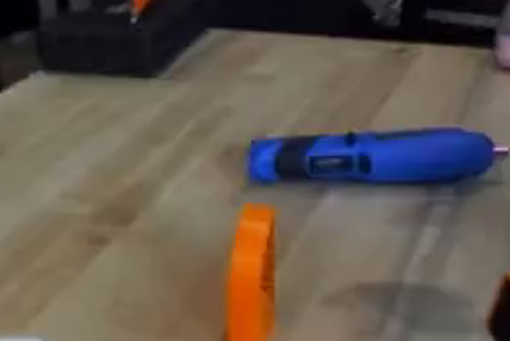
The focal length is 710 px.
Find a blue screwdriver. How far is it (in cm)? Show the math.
Location: (427, 156)
Opposite edges: (250, 155), (499, 155)
Apparent size = 499 − 250 = 249 px
Actual size ≈ 21.2 cm
Distance from the camera = focal length × actual size ÷ apparent size = 710 × 21.2 ÷ 249 = 60.4 cm
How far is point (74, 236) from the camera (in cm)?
61.0
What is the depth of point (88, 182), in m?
0.691
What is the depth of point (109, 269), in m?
0.562
